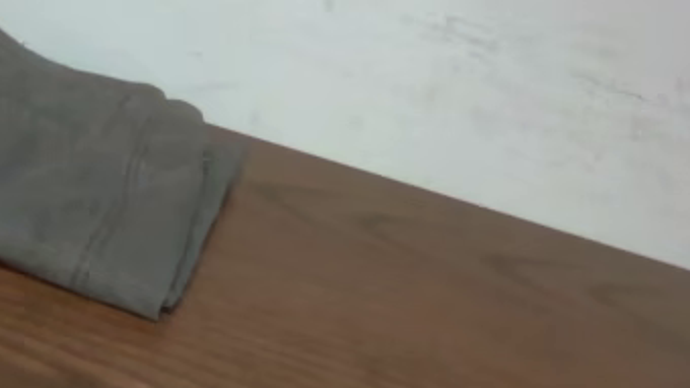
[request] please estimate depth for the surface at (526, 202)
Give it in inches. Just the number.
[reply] 24.9
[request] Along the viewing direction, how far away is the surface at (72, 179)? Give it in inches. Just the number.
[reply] 15.8
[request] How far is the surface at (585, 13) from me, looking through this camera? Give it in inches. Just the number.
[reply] 22.0
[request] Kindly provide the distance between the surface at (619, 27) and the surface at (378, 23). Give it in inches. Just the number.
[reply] 7.6
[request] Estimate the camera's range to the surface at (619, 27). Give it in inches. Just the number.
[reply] 22.2
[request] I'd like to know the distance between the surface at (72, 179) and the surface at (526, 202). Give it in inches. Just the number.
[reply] 16.2
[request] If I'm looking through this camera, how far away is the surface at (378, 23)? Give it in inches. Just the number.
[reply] 22.2
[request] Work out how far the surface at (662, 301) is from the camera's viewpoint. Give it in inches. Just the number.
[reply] 22.9
